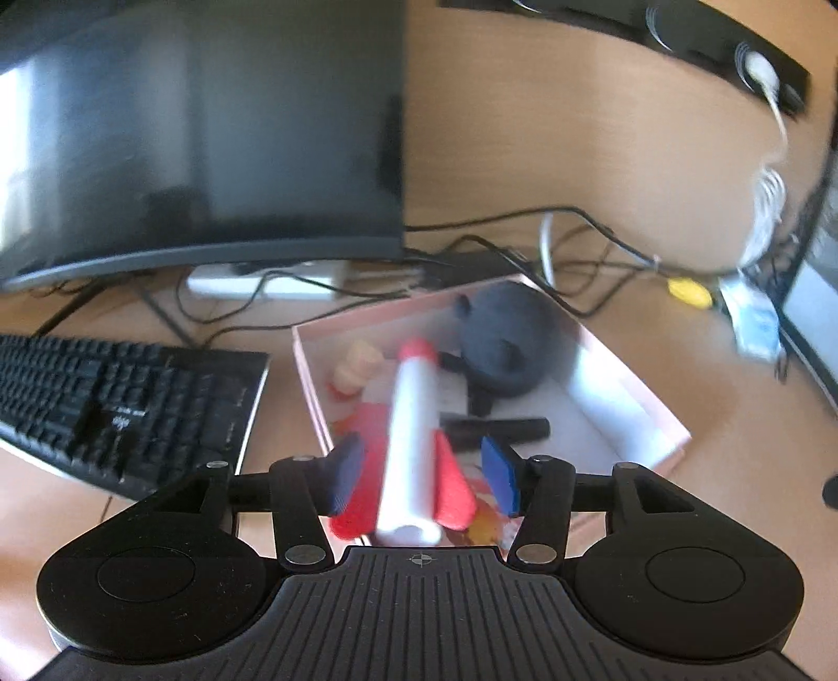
If I nudge the dark monitor near (164, 133) away from the black plush near (507, 339), which way does it travel in the photo, right or left?
left
If something struck the dark monitor near (164, 133) on its left as seen in the photo, would the dark monitor near (164, 133) move toward the middle or the edge of the frame?
the middle
